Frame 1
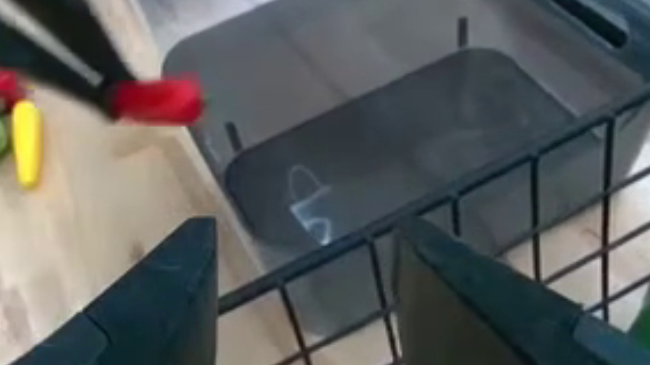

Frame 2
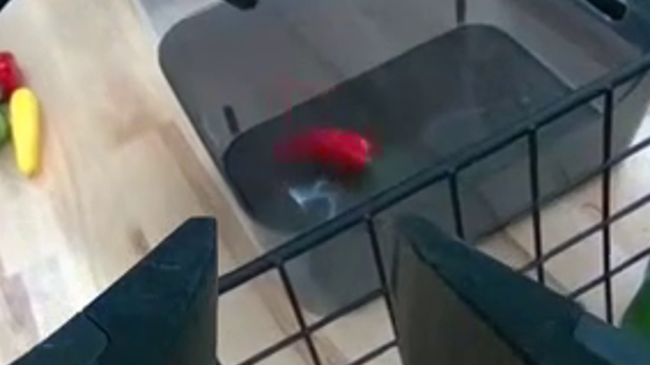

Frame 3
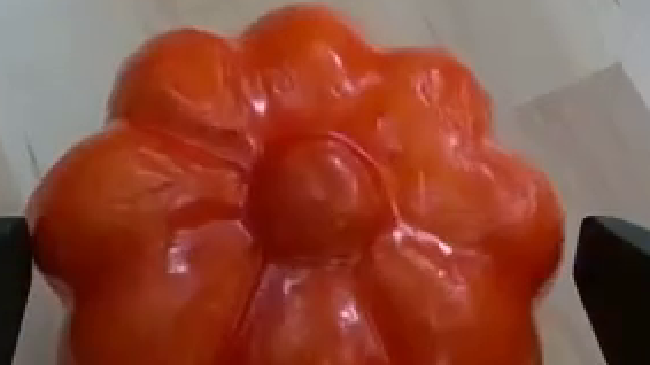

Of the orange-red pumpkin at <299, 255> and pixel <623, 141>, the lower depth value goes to the orange-red pumpkin at <299, 255>.
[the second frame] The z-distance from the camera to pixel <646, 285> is 0.260 m.
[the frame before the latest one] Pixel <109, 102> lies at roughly 0.436 m from the camera.
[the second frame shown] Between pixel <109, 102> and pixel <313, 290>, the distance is 0.195 m.
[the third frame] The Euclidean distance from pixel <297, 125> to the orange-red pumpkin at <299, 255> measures 0.019 m.
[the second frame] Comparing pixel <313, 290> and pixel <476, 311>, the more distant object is pixel <313, 290>.
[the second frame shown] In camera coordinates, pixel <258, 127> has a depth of 0.405 m.
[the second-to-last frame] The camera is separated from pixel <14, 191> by 0.402 m.
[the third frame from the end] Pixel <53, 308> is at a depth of 0.359 m.
